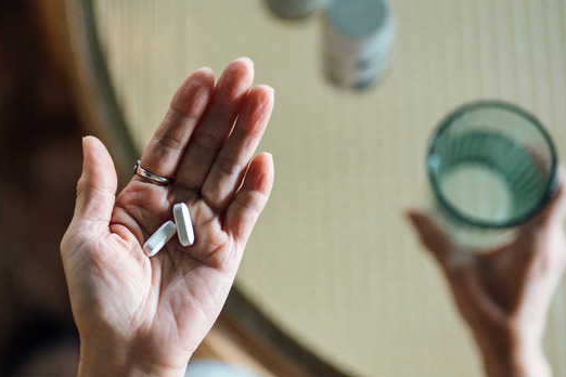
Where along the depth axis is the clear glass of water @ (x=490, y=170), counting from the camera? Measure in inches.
22 inches.
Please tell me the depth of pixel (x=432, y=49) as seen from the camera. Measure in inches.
24 inches.
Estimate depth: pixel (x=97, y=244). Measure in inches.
19 inches.
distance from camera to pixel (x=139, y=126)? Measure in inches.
24 inches.
